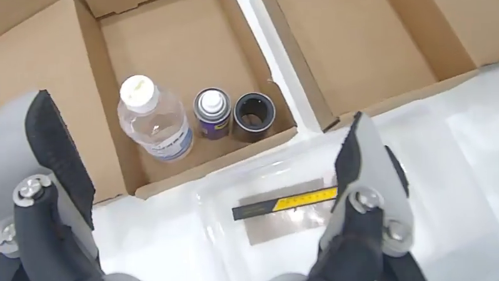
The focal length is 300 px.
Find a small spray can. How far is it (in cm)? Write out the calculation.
Location: (212, 104)
Edge pixels: (194, 113), (230, 113)
Size in the image = 230 - 194 = 36 px
Physical size ≈ 4.0 cm
Distance from the camera = focal length × physical size / size in the image = 300 × 4.0 / 36 = 33.3 cm
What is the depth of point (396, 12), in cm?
48.3
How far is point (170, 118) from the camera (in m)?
0.293
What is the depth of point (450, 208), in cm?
38.9
